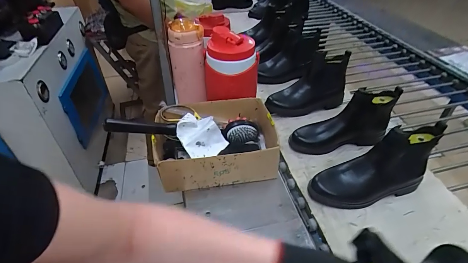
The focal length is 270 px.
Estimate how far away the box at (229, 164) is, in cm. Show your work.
Edge pixels: (151, 150), (277, 133)
Physical span ≈ 31.0 cm
Span in the image = √((277 − 151)² + (150 − 133)²) = 127 px
Depth = focal length × physical span / span in the image = 270 × 31.0 / 127 = 65.9 cm
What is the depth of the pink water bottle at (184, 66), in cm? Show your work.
Edge pixels: (184, 18), (188, 103)
Physical span ≈ 24.5 cm
Span in the image = √((188 − 184)² + (103 − 18)²) = 85 px
Depth = focal length × physical span / span in the image = 270 × 24.5 / 85 = 77.8 cm
